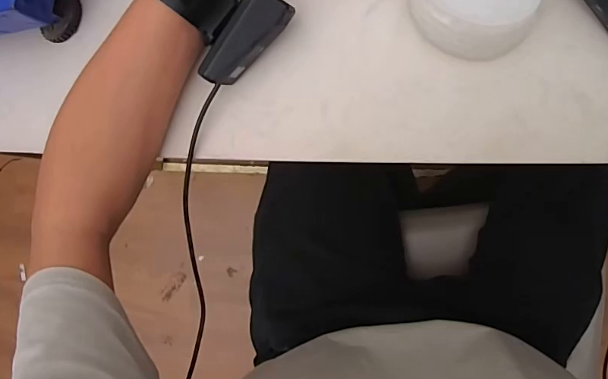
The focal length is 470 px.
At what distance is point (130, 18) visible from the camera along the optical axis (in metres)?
0.27

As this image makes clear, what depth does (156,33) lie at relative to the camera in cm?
26.7

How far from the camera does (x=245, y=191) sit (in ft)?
3.46

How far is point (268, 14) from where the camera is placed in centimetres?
27.7

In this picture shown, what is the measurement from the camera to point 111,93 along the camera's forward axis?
0.27 metres

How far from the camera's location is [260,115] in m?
0.32

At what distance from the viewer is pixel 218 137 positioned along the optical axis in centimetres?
32.4

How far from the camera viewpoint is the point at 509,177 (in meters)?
0.55

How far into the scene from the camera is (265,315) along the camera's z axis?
1.867 feet
